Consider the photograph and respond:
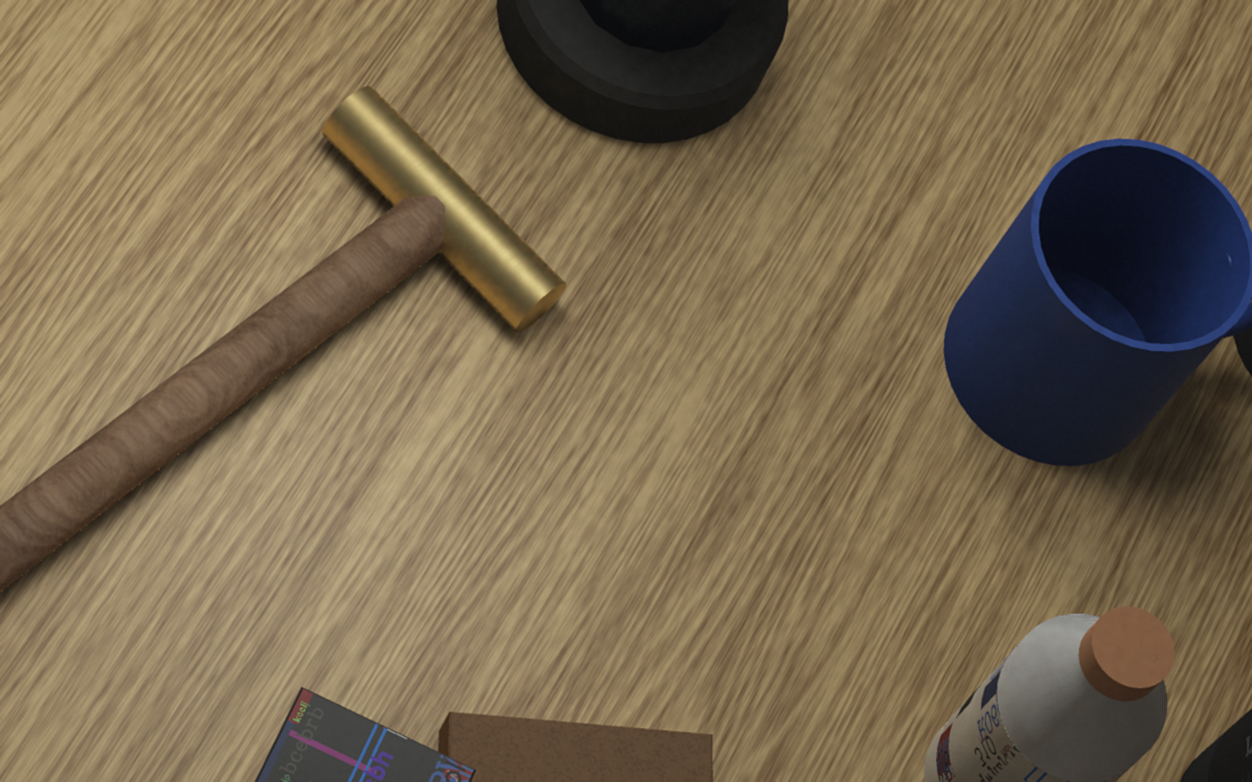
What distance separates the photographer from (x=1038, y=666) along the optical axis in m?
1.20

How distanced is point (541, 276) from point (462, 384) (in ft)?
0.17

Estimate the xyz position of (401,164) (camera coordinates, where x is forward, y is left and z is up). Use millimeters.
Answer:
(1326, 86, 87)

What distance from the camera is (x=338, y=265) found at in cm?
130.1

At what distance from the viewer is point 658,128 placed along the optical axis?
137.2 cm

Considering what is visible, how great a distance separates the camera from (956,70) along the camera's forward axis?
4.715 feet

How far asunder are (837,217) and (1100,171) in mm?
117

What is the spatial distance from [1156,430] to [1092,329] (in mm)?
124

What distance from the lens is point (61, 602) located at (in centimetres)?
124.4

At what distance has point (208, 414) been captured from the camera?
1.27 m

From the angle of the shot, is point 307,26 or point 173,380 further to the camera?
point 307,26

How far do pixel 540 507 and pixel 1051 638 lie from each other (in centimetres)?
21.1

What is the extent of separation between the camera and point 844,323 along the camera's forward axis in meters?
1.37

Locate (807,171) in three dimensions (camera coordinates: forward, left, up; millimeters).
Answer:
(1398, -74, 89)

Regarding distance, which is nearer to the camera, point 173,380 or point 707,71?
point 173,380

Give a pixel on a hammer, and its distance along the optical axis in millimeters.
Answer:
(292, 325), 1285 millimeters

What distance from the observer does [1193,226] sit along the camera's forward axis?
4.388 feet
